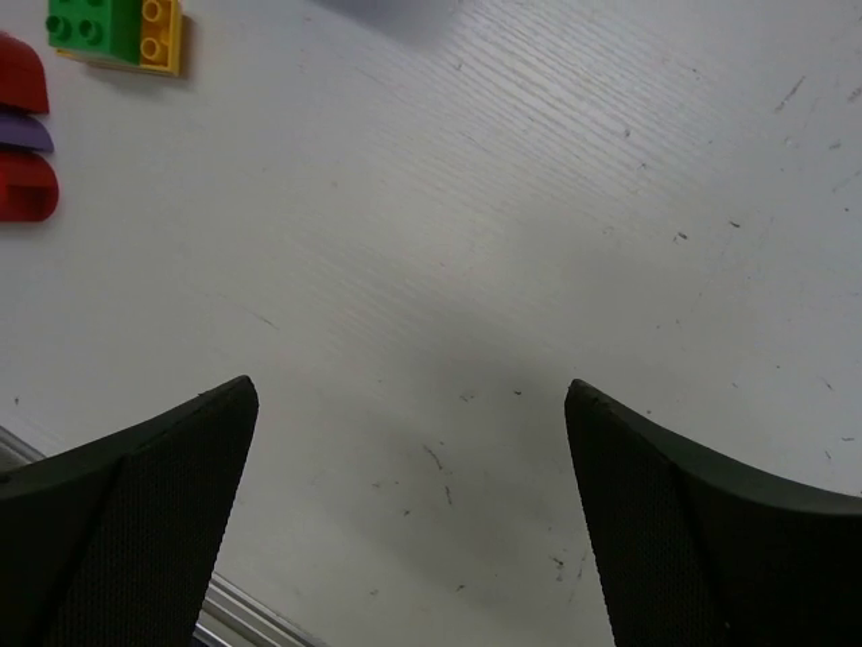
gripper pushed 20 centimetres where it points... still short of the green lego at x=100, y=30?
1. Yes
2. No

2.

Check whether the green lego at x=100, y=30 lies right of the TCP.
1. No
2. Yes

1.

